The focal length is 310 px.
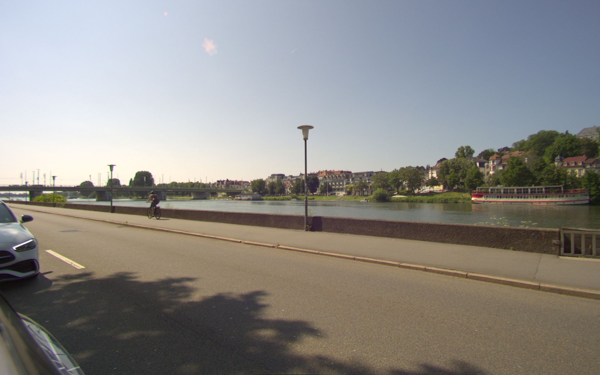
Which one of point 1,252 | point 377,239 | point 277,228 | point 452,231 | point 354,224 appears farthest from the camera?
point 277,228

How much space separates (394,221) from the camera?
382 inches

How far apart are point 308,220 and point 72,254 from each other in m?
7.41

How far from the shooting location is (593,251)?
22.4ft

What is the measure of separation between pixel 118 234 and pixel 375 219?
10057 mm

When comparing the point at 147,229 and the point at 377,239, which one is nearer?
the point at 377,239

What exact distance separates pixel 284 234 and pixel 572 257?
7793mm

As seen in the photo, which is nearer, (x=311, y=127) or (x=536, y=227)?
(x=536, y=227)

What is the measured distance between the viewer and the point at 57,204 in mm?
39221

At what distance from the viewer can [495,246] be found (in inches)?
310

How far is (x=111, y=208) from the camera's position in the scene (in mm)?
26242

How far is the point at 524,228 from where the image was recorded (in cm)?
752

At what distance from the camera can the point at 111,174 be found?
86.3 ft

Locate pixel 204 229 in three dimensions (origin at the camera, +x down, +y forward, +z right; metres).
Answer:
(1.80, 13.39, -3.89)

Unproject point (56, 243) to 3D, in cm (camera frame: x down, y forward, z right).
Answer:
(177, 987, -757)

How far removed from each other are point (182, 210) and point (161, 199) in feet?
4.57

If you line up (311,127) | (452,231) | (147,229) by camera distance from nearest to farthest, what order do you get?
(452,231)
(311,127)
(147,229)

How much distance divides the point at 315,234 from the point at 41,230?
1221cm

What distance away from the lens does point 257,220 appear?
13.9 m

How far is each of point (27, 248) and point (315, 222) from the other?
8350 millimetres

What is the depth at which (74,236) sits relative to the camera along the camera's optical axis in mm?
11908

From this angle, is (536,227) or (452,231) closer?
(536,227)

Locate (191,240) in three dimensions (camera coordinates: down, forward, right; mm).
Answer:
(1827, 10907, -3651)
